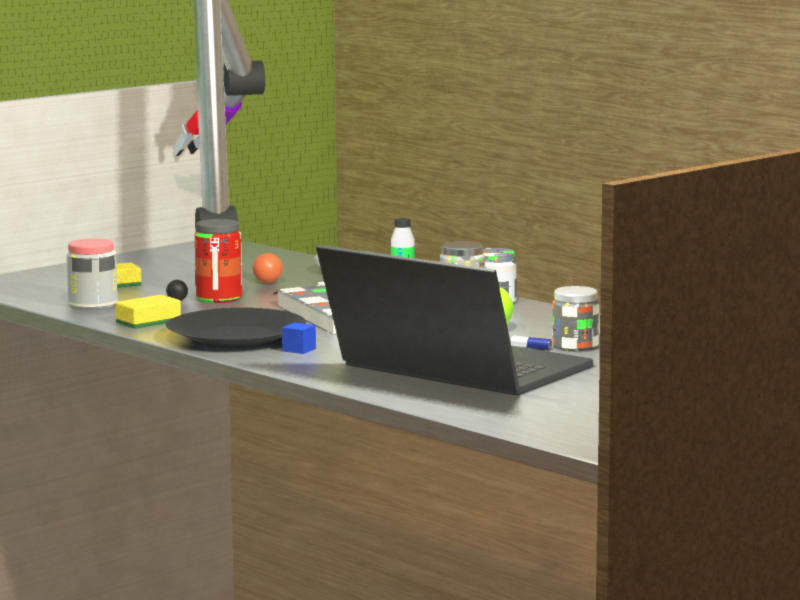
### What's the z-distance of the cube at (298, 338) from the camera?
approximately 3.53 m

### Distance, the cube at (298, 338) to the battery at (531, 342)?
approximately 0.38 m

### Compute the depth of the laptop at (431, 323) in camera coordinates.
approximately 3.30 m

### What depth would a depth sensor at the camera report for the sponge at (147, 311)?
approximately 3.73 m

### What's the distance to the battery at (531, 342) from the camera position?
approximately 3.55 m

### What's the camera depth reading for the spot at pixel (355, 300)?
approximately 3.37 m

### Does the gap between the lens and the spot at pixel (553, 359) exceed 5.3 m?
no

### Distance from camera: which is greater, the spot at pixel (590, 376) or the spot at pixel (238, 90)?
the spot at pixel (238, 90)

